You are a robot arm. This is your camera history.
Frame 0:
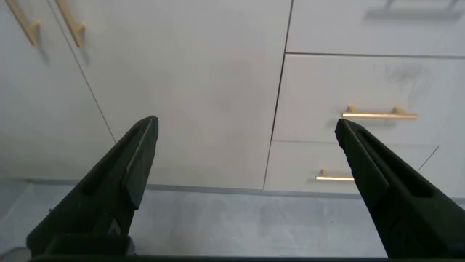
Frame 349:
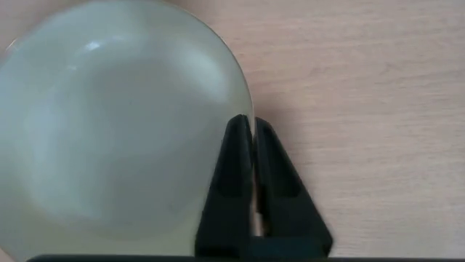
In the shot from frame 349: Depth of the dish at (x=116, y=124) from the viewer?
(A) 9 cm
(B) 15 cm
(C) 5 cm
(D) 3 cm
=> B
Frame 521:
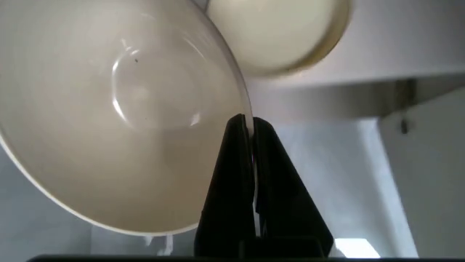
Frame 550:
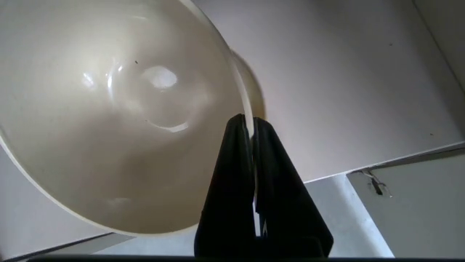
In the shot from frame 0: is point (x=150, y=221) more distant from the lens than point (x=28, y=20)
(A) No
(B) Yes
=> B
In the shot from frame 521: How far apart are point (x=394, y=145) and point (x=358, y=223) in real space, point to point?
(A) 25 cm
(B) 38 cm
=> A
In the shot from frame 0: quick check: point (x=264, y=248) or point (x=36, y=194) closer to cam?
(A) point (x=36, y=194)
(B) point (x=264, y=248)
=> B
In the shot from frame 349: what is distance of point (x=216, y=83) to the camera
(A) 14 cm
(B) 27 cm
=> A
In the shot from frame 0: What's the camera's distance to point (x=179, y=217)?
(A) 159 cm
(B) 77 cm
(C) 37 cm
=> B
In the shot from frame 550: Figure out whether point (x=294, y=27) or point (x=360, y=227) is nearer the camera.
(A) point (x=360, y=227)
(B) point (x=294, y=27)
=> B
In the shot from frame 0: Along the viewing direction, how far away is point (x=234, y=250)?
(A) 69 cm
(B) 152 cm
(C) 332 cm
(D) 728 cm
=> A
